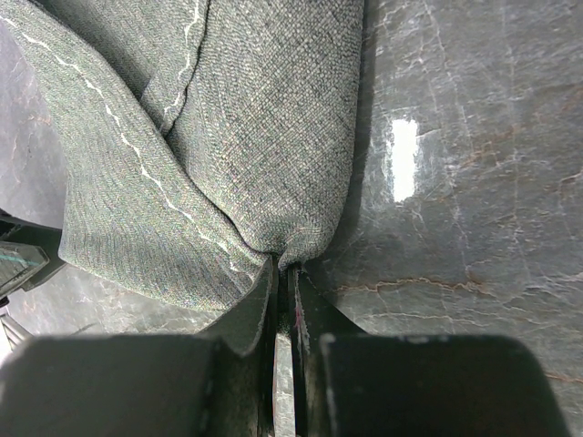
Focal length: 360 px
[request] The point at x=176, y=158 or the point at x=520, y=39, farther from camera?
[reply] The point at x=176, y=158.
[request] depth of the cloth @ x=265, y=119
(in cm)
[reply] 13.2 centimetres.
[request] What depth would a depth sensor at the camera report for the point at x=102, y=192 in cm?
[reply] 21.3 centimetres.
